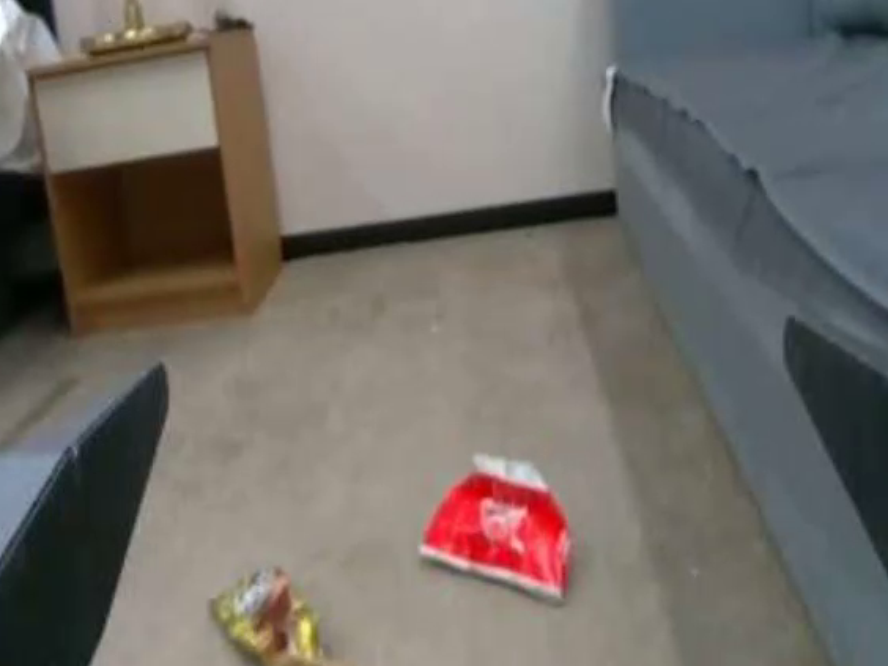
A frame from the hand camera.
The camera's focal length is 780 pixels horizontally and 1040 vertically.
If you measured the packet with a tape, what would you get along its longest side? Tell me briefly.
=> About 15.0 centimeters.
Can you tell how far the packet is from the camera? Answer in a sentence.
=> It's roughly 81.5 centimeters from the lens.
